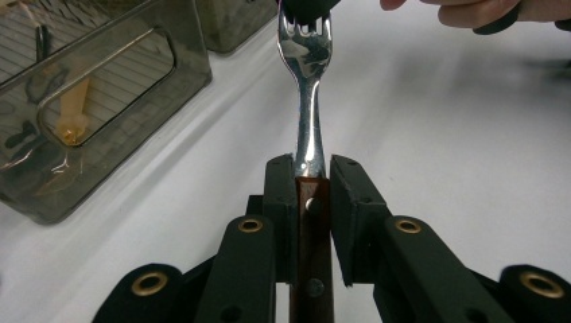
<question>What's the camera's distance to point (272,18)?
A) 10.9 centimetres
B) 46.6 centimetres
C) 17.7 centimetres
D) 28.7 centimetres</question>
<answer>D)</answer>
<question>Range to point (82,89)?
A) 12.5 centimetres
B) 21.2 centimetres</question>
<answer>B)</answer>
<question>Determine whether point (295,125) or point (303,18) is closer to the camera.
A) point (303,18)
B) point (295,125)</question>
<answer>A)</answer>
<question>camera to point (271,63) distance pls
A) 53.1 centimetres
B) 24.8 centimetres</question>
<answer>B)</answer>
<question>depth of point (361,259)
A) 13.3 centimetres
B) 7.8 centimetres</question>
<answer>B)</answer>
<question>depth from camera for point (360,269)
A) 58.0 centimetres
B) 29.7 centimetres
C) 15.3 centimetres
D) 7.8 centimetres</question>
<answer>D)</answer>
